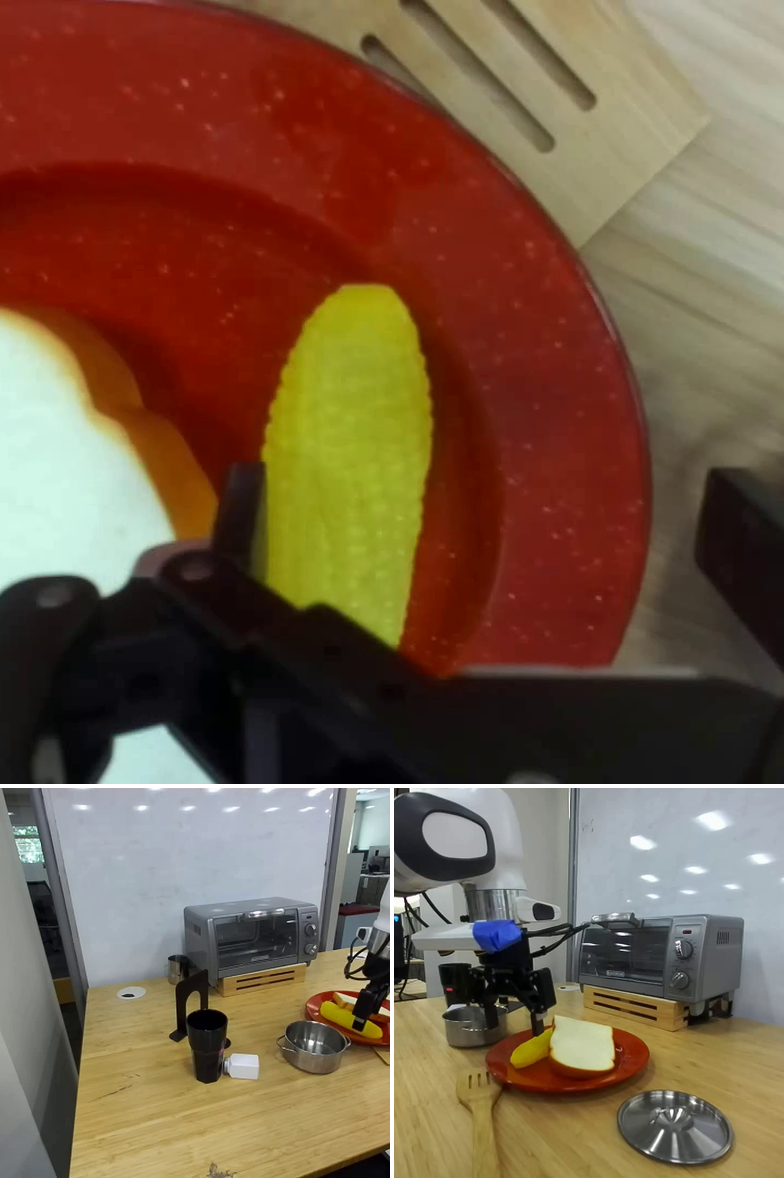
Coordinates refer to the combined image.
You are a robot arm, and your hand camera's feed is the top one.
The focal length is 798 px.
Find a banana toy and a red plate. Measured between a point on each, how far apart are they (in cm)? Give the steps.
Banana toy: at (351, 447), depth ≈ 17.5 cm
Red plate: at (78, 88), depth ≈ 16.2 cm
Offset in the image plane ≈ 9.2 cm
Depth offset = 17.5 - 16.2 = 1.3 cm
Straight-line distance = √(offset in the image plane² + depth offset²) = √(9.2² + 1.3²) = 9.3 cm
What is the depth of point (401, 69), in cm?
17.6
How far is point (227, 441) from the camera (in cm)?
21.0
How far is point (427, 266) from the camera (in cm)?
18.0
